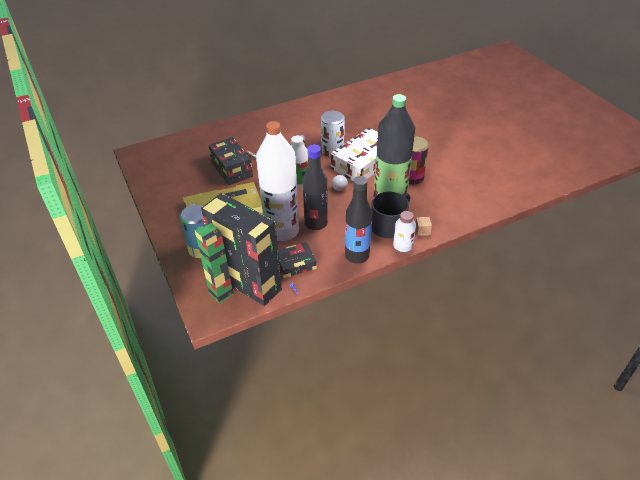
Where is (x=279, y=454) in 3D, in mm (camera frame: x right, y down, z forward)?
(-123, 650, 1744)

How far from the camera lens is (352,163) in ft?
5.123

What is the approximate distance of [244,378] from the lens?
193.2 cm

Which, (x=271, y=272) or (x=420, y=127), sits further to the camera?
(x=420, y=127)

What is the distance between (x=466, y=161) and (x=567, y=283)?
2.818 ft

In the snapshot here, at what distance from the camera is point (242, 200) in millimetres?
1509

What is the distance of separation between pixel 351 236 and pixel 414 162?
12.98 inches

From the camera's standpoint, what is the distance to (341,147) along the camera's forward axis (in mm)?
1614

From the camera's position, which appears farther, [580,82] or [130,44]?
[130,44]

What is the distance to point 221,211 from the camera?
1191mm

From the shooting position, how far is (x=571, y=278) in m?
2.221

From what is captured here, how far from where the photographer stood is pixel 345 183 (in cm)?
154.1

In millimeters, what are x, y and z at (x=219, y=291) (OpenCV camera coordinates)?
(-222, 114, 1271)

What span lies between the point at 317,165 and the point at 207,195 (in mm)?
353

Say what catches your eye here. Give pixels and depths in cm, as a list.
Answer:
- bottle (394,149): 136.3 cm

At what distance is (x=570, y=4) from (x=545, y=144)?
2848 millimetres

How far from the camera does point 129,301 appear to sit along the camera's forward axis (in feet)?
7.131

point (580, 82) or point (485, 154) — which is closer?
point (485, 154)
